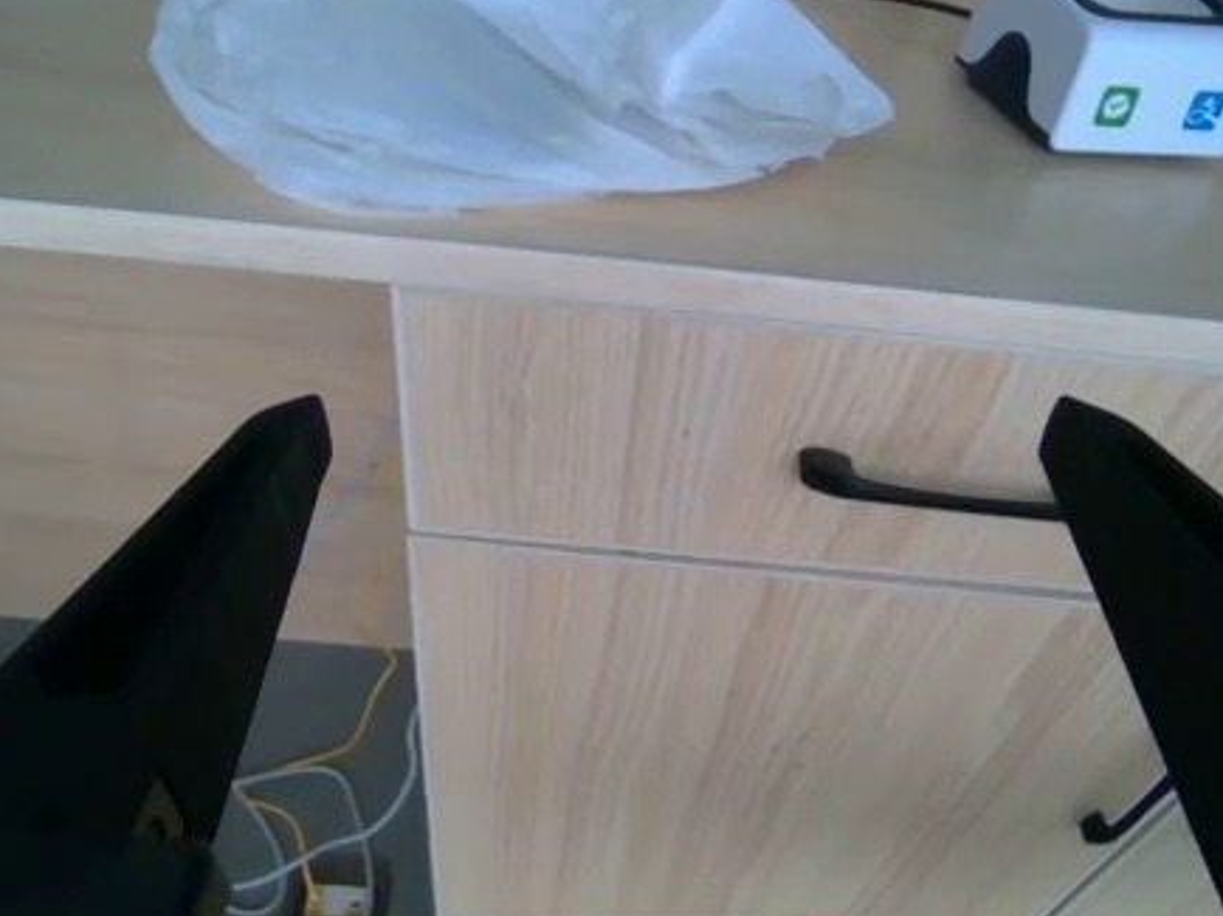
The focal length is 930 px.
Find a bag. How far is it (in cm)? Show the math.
Location: (486, 66)
Endpoints: (159, 76), (866, 76)
Span in the image = 866 - 159 = 707 px
Actual span ≈ 23.0 cm
Depth = focal length * actual span / span in the image = 930 * 23.0 / 707 = 30.3 cm
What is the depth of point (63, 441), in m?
1.03
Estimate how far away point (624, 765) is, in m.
0.53
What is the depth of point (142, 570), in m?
0.09
